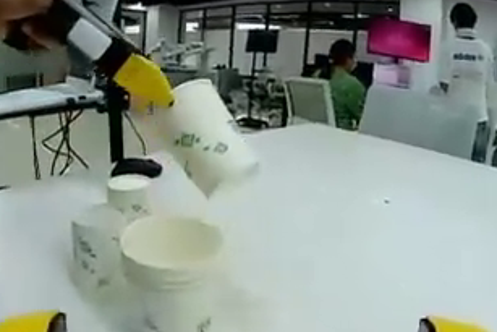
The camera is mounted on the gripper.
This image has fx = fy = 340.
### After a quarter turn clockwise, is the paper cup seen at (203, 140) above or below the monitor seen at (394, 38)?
above

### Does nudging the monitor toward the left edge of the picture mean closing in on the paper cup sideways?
yes

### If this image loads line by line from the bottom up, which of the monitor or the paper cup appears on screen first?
the paper cup

